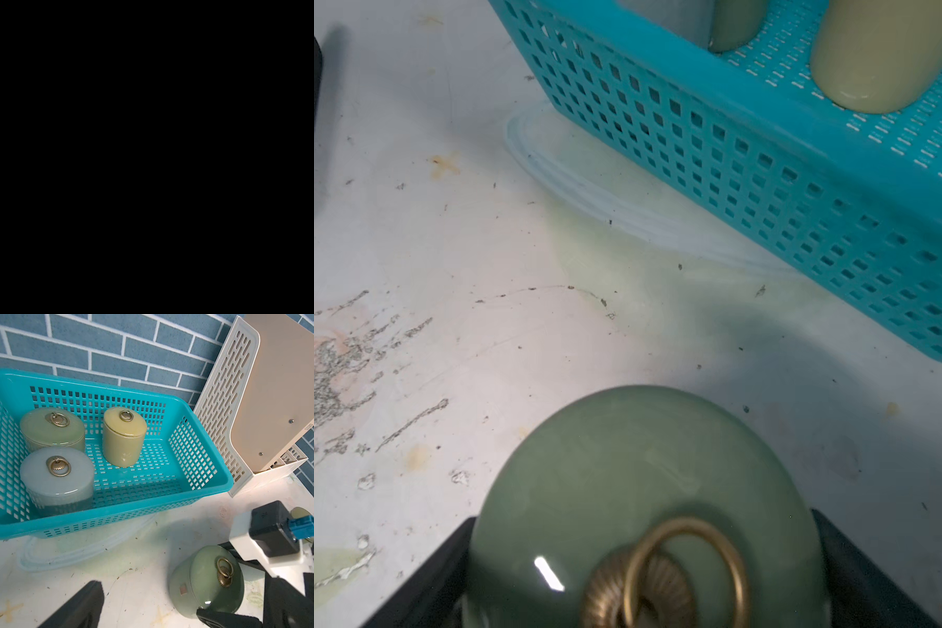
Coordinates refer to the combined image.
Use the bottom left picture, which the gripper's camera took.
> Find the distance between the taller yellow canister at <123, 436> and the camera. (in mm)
The camera is 337 mm from the taller yellow canister at <123, 436>.
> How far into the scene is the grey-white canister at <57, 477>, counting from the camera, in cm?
The depth is 24 cm.
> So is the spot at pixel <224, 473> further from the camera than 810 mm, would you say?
no
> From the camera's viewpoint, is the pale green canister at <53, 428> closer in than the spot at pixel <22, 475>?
no
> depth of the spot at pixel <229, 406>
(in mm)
Somewhere near 409 mm.
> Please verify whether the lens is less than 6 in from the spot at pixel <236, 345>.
no
